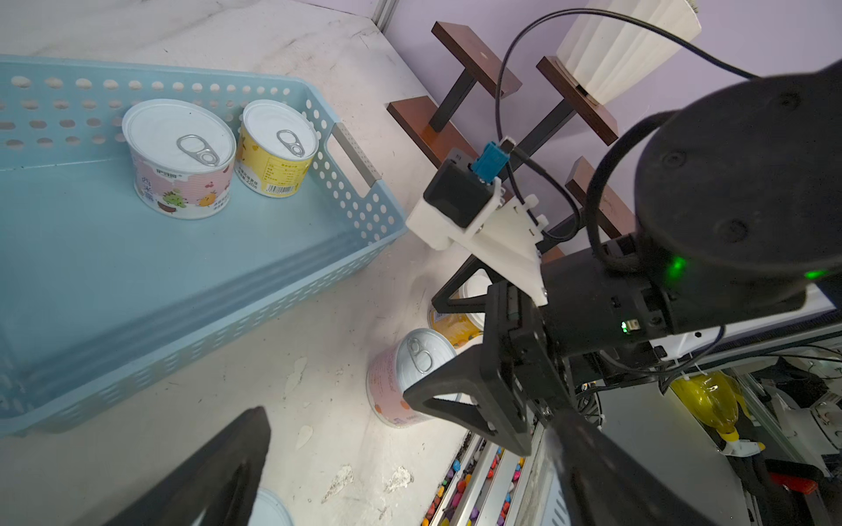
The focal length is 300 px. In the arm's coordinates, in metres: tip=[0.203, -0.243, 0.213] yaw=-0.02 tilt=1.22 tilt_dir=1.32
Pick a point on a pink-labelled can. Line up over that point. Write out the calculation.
Pink-labelled can: at (182, 145)
Where the gripper would land: (278, 477)
Gap right in the picture ≈ -0.148 m
Gap up in the picture ≈ 0.203 m
Picture right, in the arm's axes = (cos(yaw), sin(yaw)) = (cos(-0.02), sin(-0.02)) = (1.000, -0.020)
Picture up, in the arm's axes = (-sin(yaw), cos(yaw)) = (0.020, 1.000)
Move = gap right × picture right + gap up × picture up = -0.148 × (1.000, -0.020) + 0.203 × (0.020, 1.000) = (-0.144, 0.206) m
New position = tip + move = (0.203, -0.243) + (-0.144, 0.206) = (0.059, -0.037) m
Distance to move = √((-0.144)² + 0.206²) = 0.251 m
Already lined up (within 0.02 m)? 0.251 ≥ 0.02, so no
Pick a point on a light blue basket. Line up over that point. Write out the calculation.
Light blue basket: at (130, 289)
Where the gripper would land: (278, 477)
Gap right in the picture ≈ -0.142 m
Gap up in the picture ≈ 0.107 m
Picture right, in the arm's axes = (cos(yaw), sin(yaw)) = (cos(-0.02), sin(-0.02)) = (1.000, -0.020)
Picture up, in the arm's axes = (-sin(yaw), cos(yaw)) = (0.020, 1.000)
Move = gap right × picture right + gap up × picture up = -0.142 × (1.000, -0.020) + 0.107 × (0.020, 1.000) = (-0.140, 0.110) m
New position = tip + move = (0.203, -0.243) + (-0.140, 0.110) = (0.063, -0.133) m
Distance to move = √((-0.140)² + 0.110²) = 0.178 m
Already lined up (within 0.02 m)? 0.178 ≥ 0.02, so no
